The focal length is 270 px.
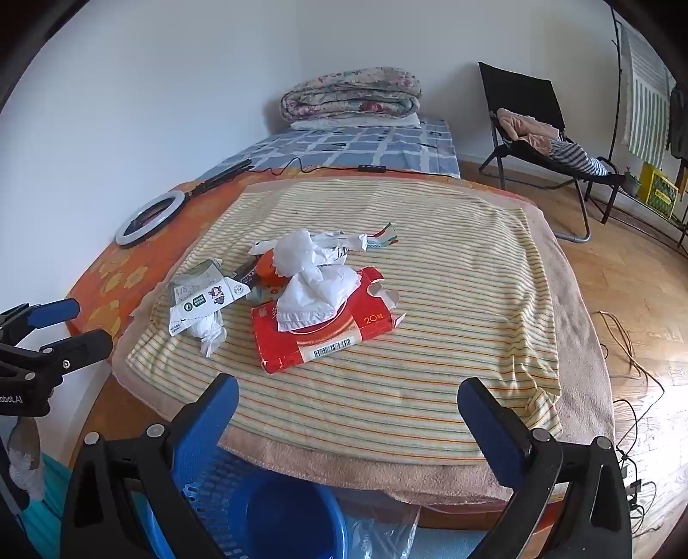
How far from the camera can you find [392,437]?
0.648 ft

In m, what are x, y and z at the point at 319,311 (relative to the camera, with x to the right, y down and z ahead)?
(-0.025, 0.012, 0.249)

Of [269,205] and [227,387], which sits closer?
[227,387]

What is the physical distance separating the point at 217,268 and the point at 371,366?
20.8 cm

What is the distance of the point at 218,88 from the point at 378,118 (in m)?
0.798

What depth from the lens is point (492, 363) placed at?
23.0 cm

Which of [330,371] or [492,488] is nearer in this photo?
[492,488]

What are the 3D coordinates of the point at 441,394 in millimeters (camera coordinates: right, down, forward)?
(87, 87, 220)

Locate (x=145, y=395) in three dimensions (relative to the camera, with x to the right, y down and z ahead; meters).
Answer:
(-0.247, 0.120, 0.241)

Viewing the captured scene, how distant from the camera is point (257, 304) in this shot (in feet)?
0.979

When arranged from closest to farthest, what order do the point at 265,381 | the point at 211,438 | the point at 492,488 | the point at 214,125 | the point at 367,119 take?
the point at 211,438 → the point at 492,488 → the point at 265,381 → the point at 214,125 → the point at 367,119

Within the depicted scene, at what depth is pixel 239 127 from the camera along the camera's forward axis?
3.405 feet

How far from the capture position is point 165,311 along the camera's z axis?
0.308 m

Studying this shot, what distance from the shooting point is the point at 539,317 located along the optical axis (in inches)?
10.25

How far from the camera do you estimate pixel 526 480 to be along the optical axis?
0.148 ft

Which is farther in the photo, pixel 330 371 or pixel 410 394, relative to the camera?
pixel 330 371

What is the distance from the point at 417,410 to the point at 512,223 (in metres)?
0.374

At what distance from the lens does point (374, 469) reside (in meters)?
0.182

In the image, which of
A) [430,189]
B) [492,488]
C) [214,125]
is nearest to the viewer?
[492,488]

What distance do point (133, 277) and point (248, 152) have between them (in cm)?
88.0

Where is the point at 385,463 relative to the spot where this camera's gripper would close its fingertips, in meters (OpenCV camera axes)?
(0.031, 0.098, 0.055)

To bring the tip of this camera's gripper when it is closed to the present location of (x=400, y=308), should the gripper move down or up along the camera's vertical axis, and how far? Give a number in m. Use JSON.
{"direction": "up", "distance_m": 0.026}

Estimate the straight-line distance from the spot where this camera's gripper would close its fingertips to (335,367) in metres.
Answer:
0.123

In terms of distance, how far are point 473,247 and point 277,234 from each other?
301 millimetres

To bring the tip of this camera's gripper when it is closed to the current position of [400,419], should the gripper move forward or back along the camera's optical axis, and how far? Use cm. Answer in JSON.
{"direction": "forward", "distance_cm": 7.9}

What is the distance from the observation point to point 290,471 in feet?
0.609

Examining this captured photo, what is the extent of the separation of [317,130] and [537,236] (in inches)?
47.03
